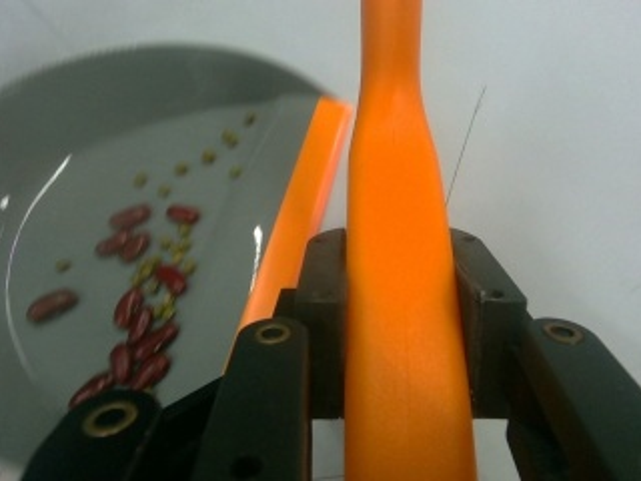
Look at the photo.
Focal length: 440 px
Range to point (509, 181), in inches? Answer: 7.0 inches.
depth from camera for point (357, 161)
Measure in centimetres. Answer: 11.0 centimetres.
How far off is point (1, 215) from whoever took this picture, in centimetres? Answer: 20.6 centimetres.
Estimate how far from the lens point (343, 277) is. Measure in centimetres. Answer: 8.7 centimetres.
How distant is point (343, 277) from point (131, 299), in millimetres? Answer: 122 millimetres.
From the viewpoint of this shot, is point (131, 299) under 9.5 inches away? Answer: Yes.
